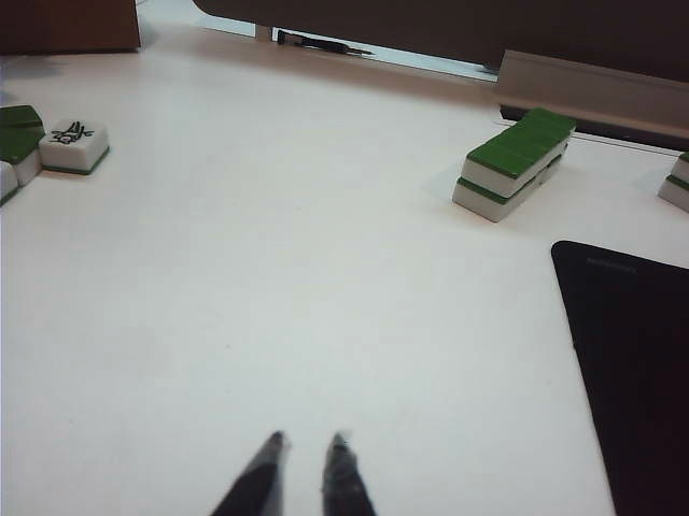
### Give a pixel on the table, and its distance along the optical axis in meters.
(270, 280), 0.301 meters

